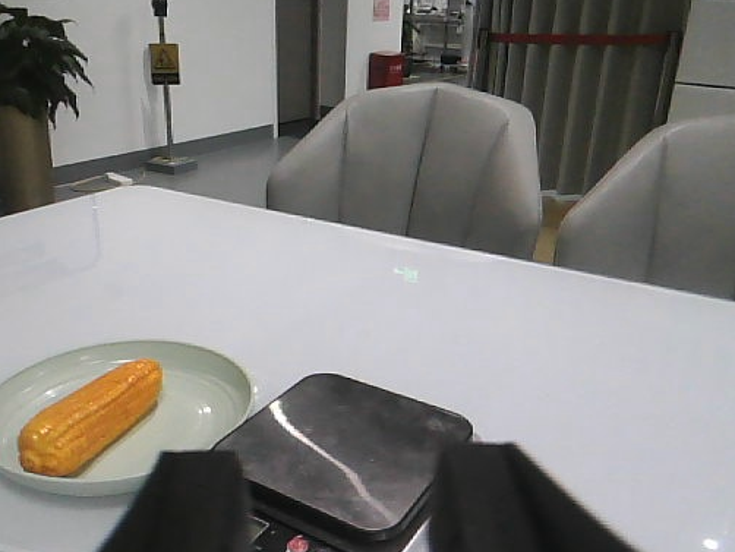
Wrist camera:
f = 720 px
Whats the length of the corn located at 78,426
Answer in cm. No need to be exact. ~13 cm
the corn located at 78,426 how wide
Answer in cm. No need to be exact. ~4 cm
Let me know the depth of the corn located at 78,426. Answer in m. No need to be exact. ~0.48 m
